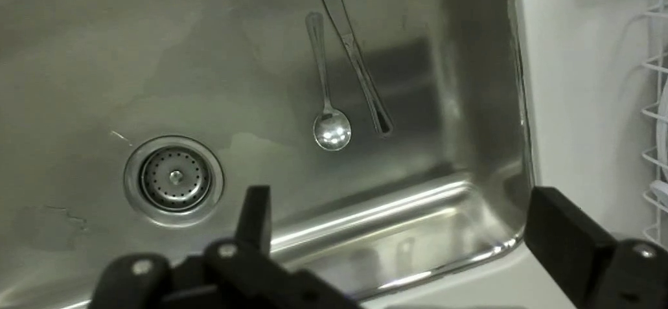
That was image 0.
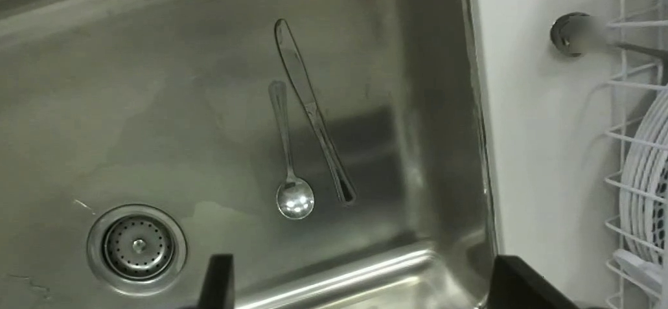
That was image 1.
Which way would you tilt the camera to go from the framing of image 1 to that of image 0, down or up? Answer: Down
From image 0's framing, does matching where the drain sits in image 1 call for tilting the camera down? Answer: No
